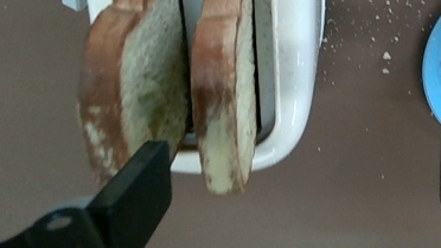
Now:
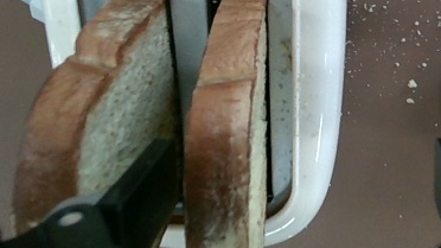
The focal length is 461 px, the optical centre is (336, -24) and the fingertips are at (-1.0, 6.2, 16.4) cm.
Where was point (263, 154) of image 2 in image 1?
[251, 89]
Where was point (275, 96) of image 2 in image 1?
[260, 44]
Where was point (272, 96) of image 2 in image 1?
[258, 44]
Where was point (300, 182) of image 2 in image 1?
[281, 112]
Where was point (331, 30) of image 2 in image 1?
out of view
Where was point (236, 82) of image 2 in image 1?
[226, 16]
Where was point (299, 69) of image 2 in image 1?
[277, 20]
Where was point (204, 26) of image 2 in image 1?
out of view
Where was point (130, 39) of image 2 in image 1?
out of view
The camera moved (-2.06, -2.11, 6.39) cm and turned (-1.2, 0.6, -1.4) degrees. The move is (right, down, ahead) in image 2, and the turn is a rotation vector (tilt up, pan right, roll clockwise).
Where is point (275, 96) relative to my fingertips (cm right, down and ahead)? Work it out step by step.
Match in image 1: (260, 44)
Lens distortion: small
With the camera's turn undone = (260, 44) rotated by (1.2, -0.6, 1.4) degrees = (254, 32)
Shift in y = 32 − 96 = -64 px
Pixels from centre = 32 − (-24) = 56 px
Depth = (focal length × move down − pixels from centre × move ahead) / shift = (461 × (-2.11) − 56 × 6.39) / (-64) = (-972.71 − 357.84) / (-64) = -1330.55 / (-64) = 20.8 cm
Right of the camera = (x − centre x) × depth / focal length = (275 − 336) × 20.8 / 461 = -2.8 cm
Down from the camera = (y − centre y) × depth / focal length = (96 − (-24)) × 20.8 / 461 = 5.4 cm
Offset = (right, down, depth) − fingertips = (-2.8, 5.4, 20.8) − (-1.0, 6.2, 16.4) = (-1.8, -0.8, 4.4) cm
Between the fingers? no
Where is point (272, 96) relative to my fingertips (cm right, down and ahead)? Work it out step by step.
Match in image 1: (258, 44)
Lens distortion: small
With the camera's turn undone = (258, 44) rotated by (1.2, -0.6, 1.4) degrees = (252, 32)
Shift in y = 32 − 96 = -64 px
Pixels from centre = 32 − (-24) = 56 px
Depth = (focal length × move down − pixels from centre × move ahead) / shift = (461 × (-2.11) − 56 × 6.39) / (-64) = (-972.71 − 357.84) / (-64) = -1330.55 / (-64) = 20.8 cm
Right of the camera = (x − centre x) × depth / focal length = (272 − 336) × 20.8 / 461 = -2.9 cm
Down from the camera = (y − centre y) × depth / focal length = (96 − (-24)) × 20.8 / 461 = 5.4 cm
Offset = (right, down, depth) − fingertips = (-2.9, 5.4, 20.8) − (-1.0, 6.2, 16.4) = (-1.9, -0.8, 4.4) cm
Between the fingers? no
